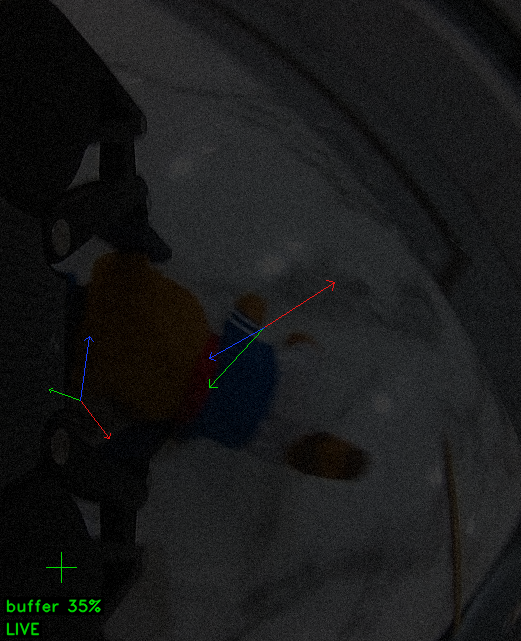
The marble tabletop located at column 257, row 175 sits 209 millimeters from the camera.
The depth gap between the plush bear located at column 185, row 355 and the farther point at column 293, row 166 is 106 millimeters.
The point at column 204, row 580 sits 156 millimeters from the camera.
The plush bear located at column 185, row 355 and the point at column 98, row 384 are 30 millimeters apart.
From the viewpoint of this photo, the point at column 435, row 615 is 200 millimeters away.
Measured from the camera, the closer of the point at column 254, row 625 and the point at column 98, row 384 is the point at column 98, row 384.
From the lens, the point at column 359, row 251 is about 224 millimeters away.
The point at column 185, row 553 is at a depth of 156 millimeters.
